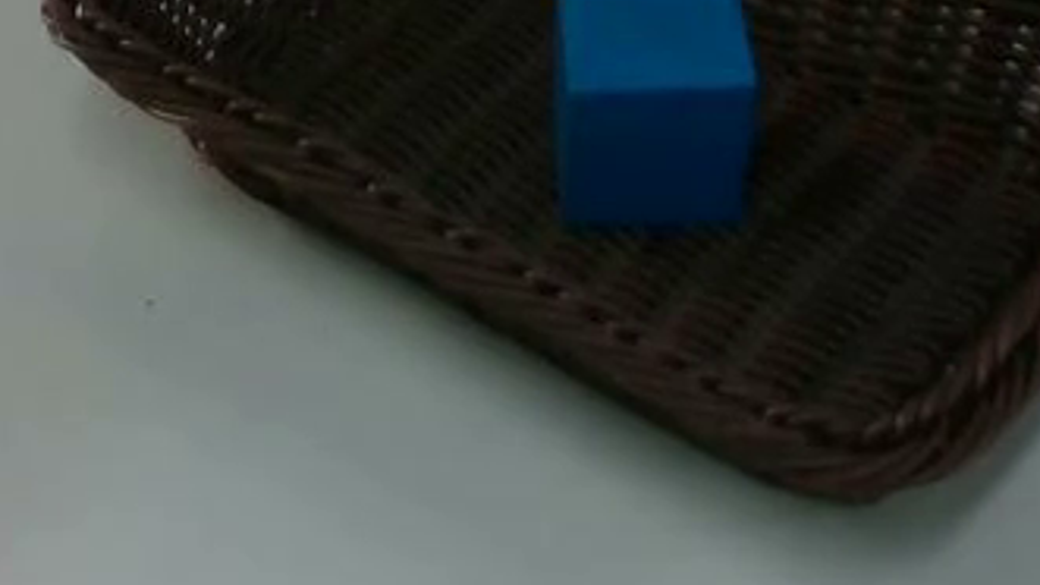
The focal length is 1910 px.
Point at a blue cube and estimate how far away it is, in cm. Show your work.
Location: (661, 99)
Opposite edges: (557, 99), (755, 99)
Size in pixels = 755 − 557 = 198 px
Physical size ≈ 5.1 cm
Distance from the camera = focal length × physical size ÷ size in pixels = 1910 × 5.1 ÷ 198 = 49.2 cm
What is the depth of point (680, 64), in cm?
49.6
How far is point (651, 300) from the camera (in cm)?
51.0
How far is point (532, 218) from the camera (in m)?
0.532
